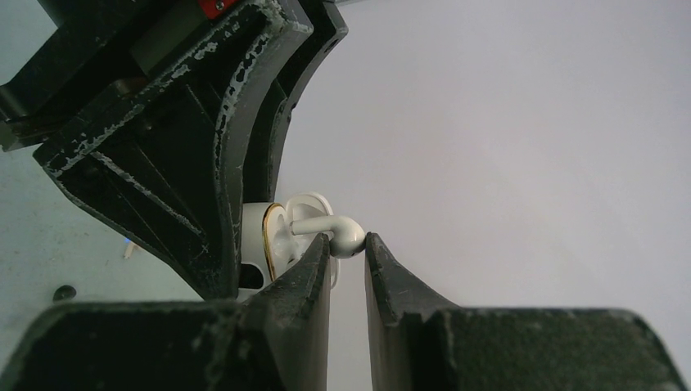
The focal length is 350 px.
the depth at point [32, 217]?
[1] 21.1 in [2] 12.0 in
2
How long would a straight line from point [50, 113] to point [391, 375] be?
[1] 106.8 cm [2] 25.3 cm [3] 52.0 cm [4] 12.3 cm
4
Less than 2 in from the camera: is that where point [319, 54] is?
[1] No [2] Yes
1
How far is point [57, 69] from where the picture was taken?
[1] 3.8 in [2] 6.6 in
1
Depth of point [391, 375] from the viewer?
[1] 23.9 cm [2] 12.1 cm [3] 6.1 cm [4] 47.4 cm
3
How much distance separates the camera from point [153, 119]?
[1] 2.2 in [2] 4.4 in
2
